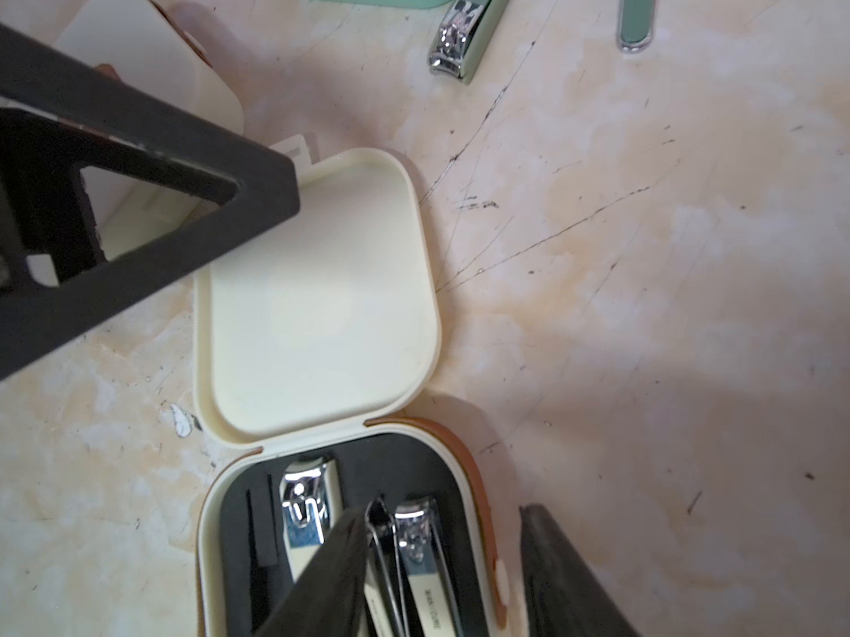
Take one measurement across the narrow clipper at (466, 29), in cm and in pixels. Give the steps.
Real size ≈ 2.1 cm
Endpoints: (443, 19), (489, 40)
Apparent size = √((489 - 443)² + (40 - 19)²) = 51 px
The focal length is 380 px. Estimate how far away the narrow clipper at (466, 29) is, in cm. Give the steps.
Distance = focal length × real size / apparent size = 380 × 2.1 / 51 = 15.6 cm
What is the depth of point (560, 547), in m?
0.082
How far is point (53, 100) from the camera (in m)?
0.079
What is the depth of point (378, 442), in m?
0.141
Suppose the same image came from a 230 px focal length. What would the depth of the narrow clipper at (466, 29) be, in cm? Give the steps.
Distance = focal length × real size / apparent size = 230 × 2.1 / 51 = 9.5 cm
